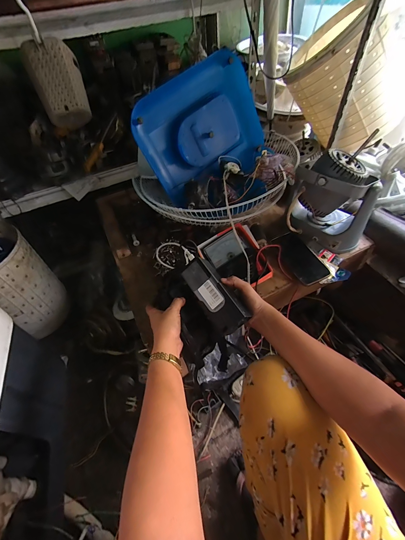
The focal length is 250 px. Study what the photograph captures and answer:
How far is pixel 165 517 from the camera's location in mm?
219

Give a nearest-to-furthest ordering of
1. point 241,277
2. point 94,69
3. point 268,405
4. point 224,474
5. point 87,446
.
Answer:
point 268,405 < point 241,277 < point 224,474 < point 87,446 < point 94,69

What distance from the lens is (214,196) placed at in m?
0.652

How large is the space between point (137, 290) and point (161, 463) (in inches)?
16.36

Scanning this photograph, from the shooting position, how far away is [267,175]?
2.164 ft

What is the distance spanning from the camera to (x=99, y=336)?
0.806m

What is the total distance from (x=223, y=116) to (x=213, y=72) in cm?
9.2

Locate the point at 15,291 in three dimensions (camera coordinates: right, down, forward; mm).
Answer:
(-546, 63, 720)

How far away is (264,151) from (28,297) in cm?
82.0

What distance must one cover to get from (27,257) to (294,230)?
2.578ft

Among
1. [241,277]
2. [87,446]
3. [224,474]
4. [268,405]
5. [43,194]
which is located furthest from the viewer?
[43,194]

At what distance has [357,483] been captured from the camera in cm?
33.8

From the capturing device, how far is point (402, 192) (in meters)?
0.741

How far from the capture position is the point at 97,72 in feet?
3.058

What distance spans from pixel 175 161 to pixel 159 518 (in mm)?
645

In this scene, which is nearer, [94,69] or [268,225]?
[268,225]

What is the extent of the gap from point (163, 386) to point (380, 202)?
83.8 centimetres

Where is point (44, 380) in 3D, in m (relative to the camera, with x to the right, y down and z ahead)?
(-0.412, 0.288, 0.641)

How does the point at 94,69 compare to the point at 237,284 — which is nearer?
the point at 237,284

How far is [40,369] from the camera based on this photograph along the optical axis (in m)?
0.641

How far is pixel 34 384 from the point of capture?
0.592 meters

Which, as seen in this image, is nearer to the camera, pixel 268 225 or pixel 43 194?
pixel 268 225

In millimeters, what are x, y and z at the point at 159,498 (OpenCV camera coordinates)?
(-40, 213, 229)
